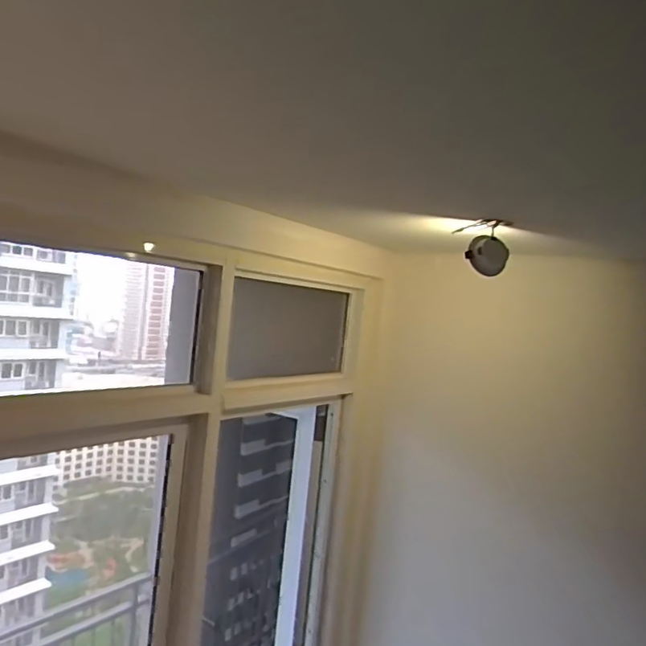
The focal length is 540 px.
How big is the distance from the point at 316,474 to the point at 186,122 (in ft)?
4.978

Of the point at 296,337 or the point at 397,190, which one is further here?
the point at 296,337

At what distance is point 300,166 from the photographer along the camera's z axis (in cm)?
210.0

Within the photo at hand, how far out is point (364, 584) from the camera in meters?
2.039

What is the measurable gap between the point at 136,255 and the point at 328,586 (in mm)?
1458

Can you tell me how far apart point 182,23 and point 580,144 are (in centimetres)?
153.8

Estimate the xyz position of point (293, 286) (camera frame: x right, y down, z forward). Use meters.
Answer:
(-0.118, -0.147, 2.181)

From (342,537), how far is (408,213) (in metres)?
1.232

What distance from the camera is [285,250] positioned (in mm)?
2126

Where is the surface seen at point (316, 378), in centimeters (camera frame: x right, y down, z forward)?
(-2.4, 22.4, 217.2)

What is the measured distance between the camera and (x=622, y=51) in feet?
3.346

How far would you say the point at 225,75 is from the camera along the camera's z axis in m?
2.055

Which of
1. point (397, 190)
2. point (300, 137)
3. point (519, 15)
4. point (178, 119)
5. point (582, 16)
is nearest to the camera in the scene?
point (582, 16)

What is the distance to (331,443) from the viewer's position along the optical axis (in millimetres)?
2088

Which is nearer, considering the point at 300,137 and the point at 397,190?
the point at 397,190

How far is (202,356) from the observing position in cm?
147.4

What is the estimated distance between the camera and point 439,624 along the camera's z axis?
181.1cm

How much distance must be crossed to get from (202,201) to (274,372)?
0.769m

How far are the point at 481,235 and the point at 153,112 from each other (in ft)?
5.111

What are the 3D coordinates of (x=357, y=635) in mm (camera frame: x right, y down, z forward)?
(130, 1164, 2018)

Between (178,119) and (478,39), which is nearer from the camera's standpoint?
(478,39)

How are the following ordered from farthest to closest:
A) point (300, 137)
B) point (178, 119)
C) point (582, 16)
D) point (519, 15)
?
point (178, 119), point (300, 137), point (519, 15), point (582, 16)

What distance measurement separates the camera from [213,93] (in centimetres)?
212.7
